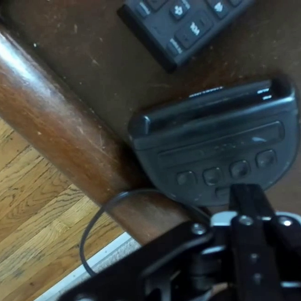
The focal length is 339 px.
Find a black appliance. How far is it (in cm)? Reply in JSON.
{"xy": [217, 152], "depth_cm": 18.7}
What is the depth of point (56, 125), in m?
0.197
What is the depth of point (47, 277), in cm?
116.5
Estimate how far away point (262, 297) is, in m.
0.080
